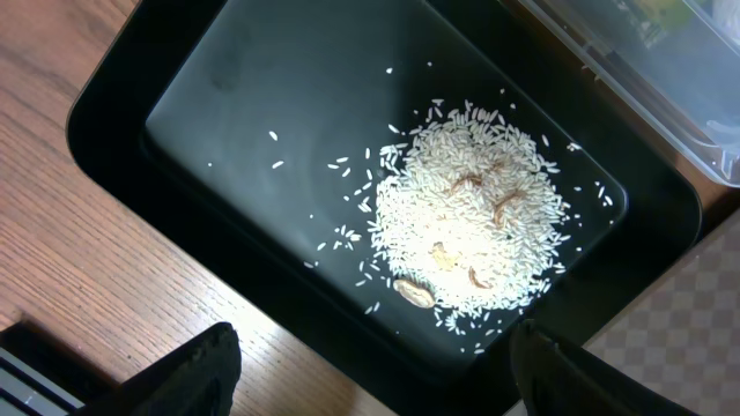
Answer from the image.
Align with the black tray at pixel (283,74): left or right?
Left
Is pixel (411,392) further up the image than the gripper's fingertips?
No
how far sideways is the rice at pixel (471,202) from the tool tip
Right: 5.6 cm
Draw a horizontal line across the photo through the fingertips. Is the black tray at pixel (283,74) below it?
No
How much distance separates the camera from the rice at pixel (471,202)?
21.2 cm
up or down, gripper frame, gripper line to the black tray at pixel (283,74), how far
Up: 4.8 cm
